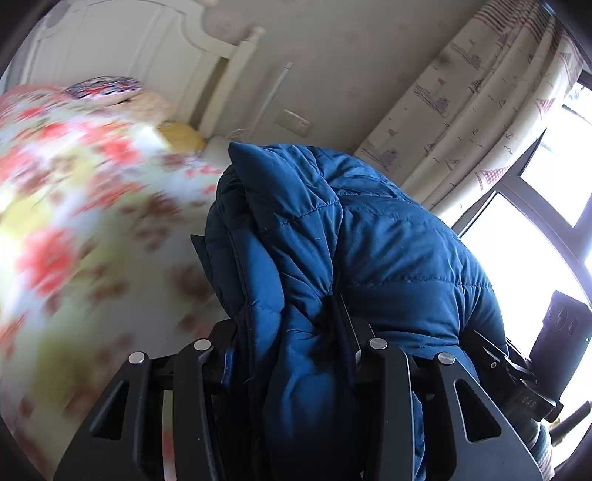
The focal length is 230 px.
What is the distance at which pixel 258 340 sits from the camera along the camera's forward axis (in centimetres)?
8.6

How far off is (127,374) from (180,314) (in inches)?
5.23

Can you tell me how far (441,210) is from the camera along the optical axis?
55.7cm

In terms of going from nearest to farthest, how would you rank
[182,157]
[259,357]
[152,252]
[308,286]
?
[259,357] → [308,286] → [152,252] → [182,157]

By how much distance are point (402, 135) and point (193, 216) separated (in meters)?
0.877

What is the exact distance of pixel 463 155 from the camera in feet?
1.764

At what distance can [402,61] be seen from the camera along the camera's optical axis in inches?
31.10

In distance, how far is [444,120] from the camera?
2.286 feet

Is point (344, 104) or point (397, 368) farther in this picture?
point (344, 104)

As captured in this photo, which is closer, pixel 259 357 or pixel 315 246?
pixel 259 357

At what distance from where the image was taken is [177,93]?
729mm

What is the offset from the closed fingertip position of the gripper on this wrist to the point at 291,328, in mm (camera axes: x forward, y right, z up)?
(-34, -2, -2)

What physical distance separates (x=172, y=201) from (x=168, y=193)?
0.018 metres

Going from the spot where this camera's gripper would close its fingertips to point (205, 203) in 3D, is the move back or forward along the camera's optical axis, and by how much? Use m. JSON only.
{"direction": "forward", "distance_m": 0.172}

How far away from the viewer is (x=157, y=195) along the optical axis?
0.847 feet

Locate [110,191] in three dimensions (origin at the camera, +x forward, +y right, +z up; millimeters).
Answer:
(211, -236, 68)

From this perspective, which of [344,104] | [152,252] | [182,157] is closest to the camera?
[152,252]

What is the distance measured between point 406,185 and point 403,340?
0.780 metres

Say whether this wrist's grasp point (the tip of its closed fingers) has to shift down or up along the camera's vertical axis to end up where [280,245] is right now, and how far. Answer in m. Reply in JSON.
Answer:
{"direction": "up", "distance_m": 0.035}

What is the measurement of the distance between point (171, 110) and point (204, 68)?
23.6 cm

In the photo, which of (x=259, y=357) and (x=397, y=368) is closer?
(x=397, y=368)

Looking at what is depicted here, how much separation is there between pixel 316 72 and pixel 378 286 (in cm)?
107.1

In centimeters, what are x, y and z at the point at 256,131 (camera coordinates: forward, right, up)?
(96.4, -19.1, 53.2)

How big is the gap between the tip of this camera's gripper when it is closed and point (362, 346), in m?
0.059

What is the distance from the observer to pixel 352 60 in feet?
2.592

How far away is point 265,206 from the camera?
11.0 cm

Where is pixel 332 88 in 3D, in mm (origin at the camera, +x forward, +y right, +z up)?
(884, 168, 734)
